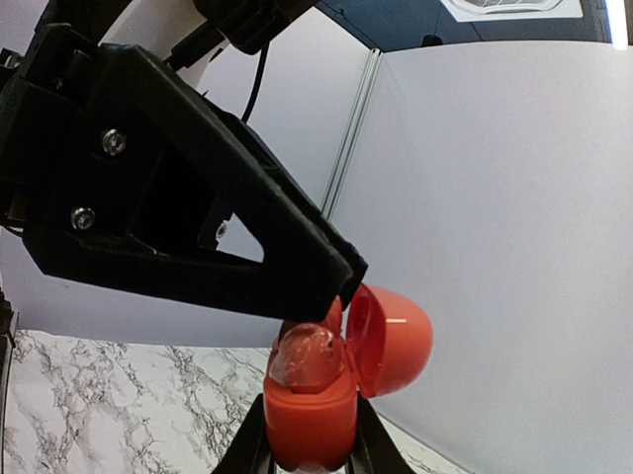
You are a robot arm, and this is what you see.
Tell me the depth offset from point (577, 421) to point (434, 356). Use centimetres. Roughly is fine. Point (434, 356) sits 25 cm further back.
Tell me the depth offset from point (70, 59) to point (538, 116). Use centimetres. Roughly is fine. Point (538, 116) sits 52 cm further back.
Tell me the depth offset from point (199, 298) to point (431, 138). Use centimetres. Roughly is fine. Point (431, 138) sits 72 cm further back.
Not the pixel distance, the real one: how far is point (283, 459) from point (538, 116)? Use centimetres. Roughly is fine. roughly 79 cm
